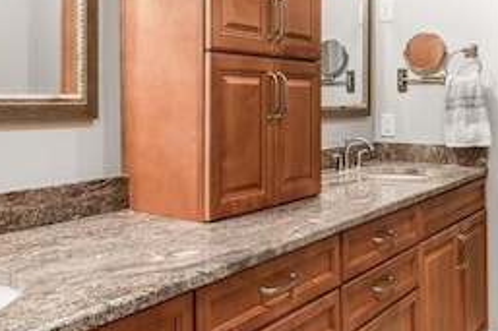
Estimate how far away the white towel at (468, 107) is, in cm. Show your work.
Edges: (469, 65), (471, 148)
Actual span ≈ 39.9 cm
Apparent span = √((471 - 469)² + (148 - 65)²) = 83 px
Focal length ≈ 550 px
Depth = focal length · actual span / apparent span = 550 · 39.9 / 83 = 264.4 cm
